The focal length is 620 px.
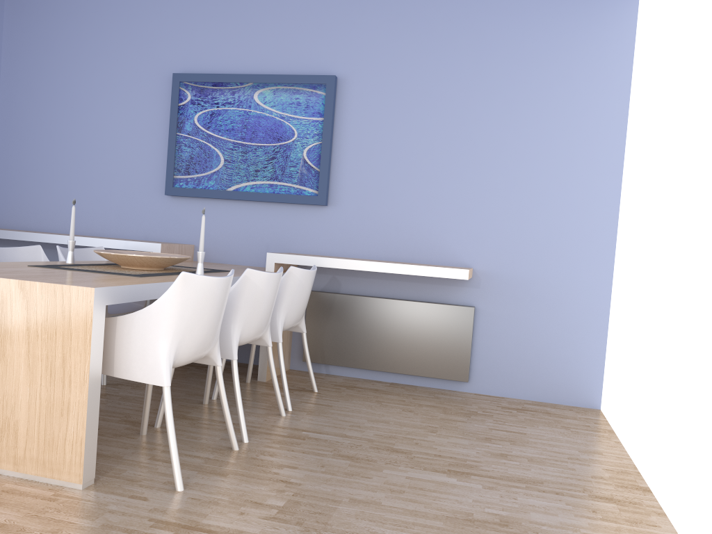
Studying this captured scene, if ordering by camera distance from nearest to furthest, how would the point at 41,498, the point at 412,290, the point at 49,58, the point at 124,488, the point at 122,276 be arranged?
the point at 41,498 → the point at 124,488 → the point at 122,276 → the point at 412,290 → the point at 49,58

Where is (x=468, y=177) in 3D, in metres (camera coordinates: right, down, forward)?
(0.76, -0.60, 4.14)

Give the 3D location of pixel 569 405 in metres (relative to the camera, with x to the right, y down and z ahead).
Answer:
(1.39, 0.90, 4.02)

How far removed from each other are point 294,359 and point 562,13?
2.95m

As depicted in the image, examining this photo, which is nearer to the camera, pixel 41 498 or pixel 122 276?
pixel 41 498

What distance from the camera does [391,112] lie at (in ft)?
14.0

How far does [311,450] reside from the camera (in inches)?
109

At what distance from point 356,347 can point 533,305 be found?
1.22m

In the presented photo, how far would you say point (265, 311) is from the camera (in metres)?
3.01

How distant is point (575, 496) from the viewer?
247 cm

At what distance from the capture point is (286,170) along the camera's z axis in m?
4.37

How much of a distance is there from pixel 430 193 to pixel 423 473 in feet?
6.96

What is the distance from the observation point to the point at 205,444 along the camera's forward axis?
2743 millimetres

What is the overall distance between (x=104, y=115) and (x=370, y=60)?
2.13 m

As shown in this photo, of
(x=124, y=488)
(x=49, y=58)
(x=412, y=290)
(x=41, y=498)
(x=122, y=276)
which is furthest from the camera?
(x=49, y=58)

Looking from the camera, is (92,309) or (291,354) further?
(291,354)

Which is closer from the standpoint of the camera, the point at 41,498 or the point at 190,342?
the point at 41,498

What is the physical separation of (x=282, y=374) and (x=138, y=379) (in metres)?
1.19

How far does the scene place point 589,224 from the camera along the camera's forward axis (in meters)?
3.97

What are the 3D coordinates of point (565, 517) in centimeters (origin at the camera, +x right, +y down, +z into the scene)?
(77, 92, 227)

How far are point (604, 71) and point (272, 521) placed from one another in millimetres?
3375

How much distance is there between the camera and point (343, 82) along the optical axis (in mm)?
4332

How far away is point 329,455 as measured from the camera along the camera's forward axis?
8.96ft
